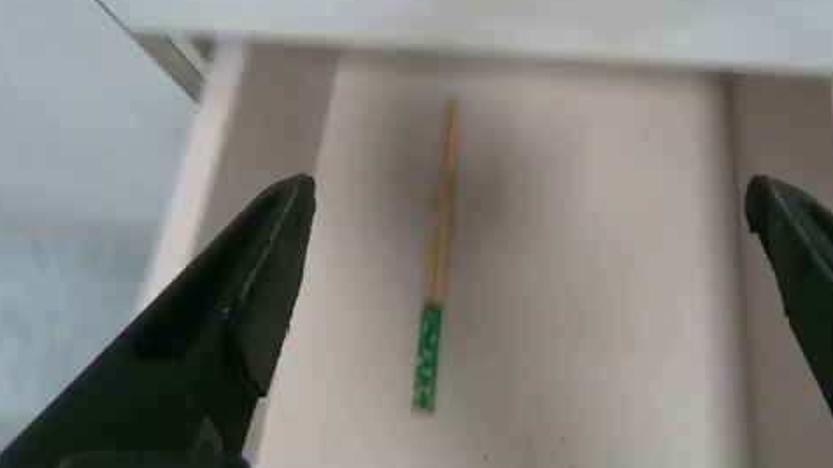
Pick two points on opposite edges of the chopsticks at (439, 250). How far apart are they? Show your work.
Physical size ≈ 21.3 cm
Endpoints: (422, 410), (455, 100)
Size in pixels = sqrt((455 - 422)^2 + (410 - 100)^2) = 312 px
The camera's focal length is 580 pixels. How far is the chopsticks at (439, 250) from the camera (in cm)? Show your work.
Depth = focal length * physical size / size in pixels = 580 * 21.3 / 312 = 39.6 cm
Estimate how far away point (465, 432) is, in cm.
36.7
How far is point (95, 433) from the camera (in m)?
0.065
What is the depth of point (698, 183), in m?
0.404
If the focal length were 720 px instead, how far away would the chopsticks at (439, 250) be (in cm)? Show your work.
Depth = focal length * physical size / size in pixels = 720 * 21.3 / 312 = 49.2 cm
